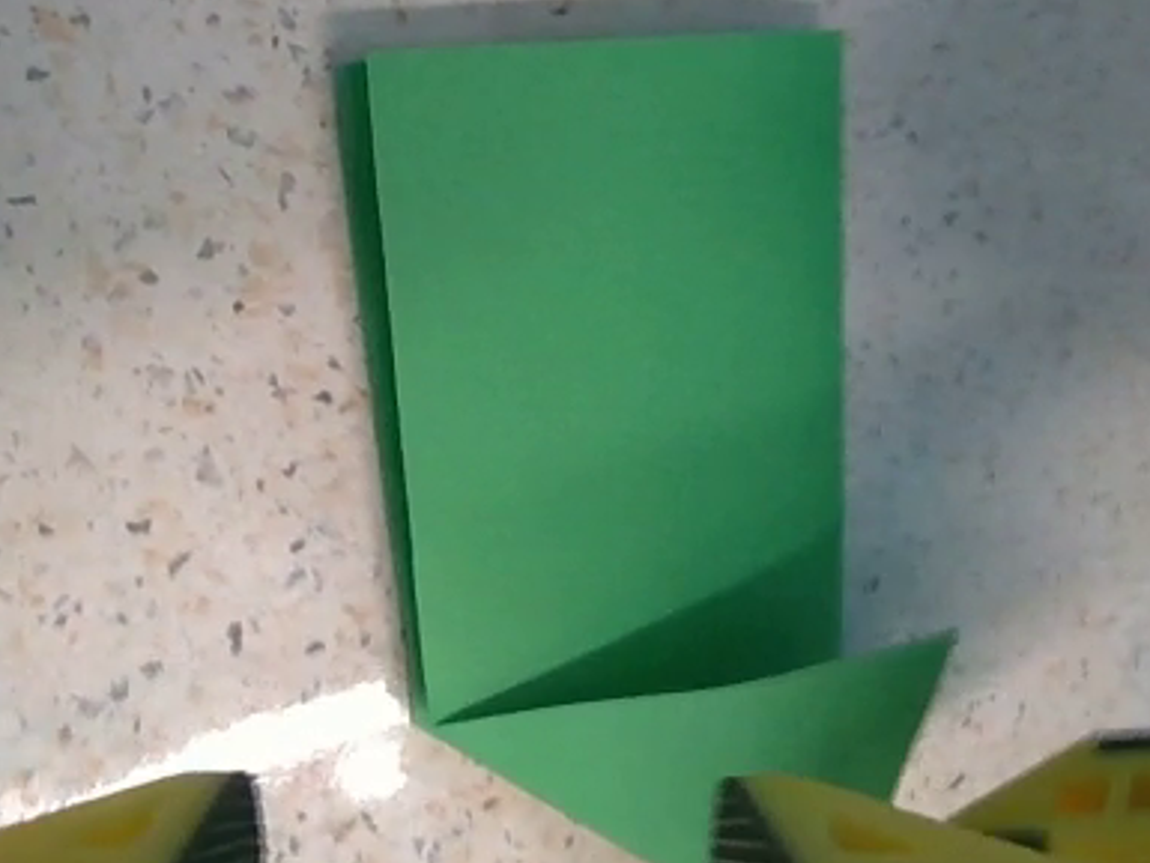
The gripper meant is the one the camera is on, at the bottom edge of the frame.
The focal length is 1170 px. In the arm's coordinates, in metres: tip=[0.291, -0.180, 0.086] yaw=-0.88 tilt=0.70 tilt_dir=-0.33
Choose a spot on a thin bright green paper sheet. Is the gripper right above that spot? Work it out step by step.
Thin bright green paper sheet: at (598, 225)
Spot straight below the gripper: (155, 600)
Offset right in the picture ≈ 0.072 m
Offset up in the picture ≈ 0.051 m
Picture right, in the arm's axes = (cos(yaw), sin(yaw)) = (cos(-0.88), sin(-0.88)) = (0.637, -0.771)
Picture up, in the arm's axes = (-sin(yaw), cos(yaw)) = (0.771, 0.637)
Move = offset right * picture right + offset up * picture up = 0.072 * (0.637, -0.771) + 0.051 * (0.771, 0.637) = (0.085, -0.023) m
New position = tip + move = (0.291, -0.180) + (0.085, -0.023) = (0.376, -0.203) m
Distance to move = sqrt(0.085^2 + (-0.023)^2) = 0.088 m
Lined up (within 0.02 m)? 0.088 >= 0.02, so no
